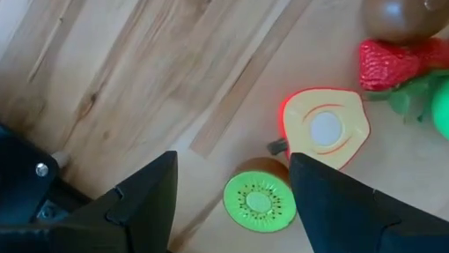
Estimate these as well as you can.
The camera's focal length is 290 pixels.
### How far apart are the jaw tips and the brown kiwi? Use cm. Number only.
14.2

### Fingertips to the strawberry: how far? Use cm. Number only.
12.4

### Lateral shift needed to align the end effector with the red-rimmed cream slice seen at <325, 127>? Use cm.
6.3 to the right

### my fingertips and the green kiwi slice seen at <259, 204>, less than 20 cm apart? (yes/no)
yes

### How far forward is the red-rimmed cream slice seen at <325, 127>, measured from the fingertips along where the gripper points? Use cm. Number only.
6.6

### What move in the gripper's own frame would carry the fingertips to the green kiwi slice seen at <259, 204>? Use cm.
2.4 to the right, 6.2 down, 5.7 forward

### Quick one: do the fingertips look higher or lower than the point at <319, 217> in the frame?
higher

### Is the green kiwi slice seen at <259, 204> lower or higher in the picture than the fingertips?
lower

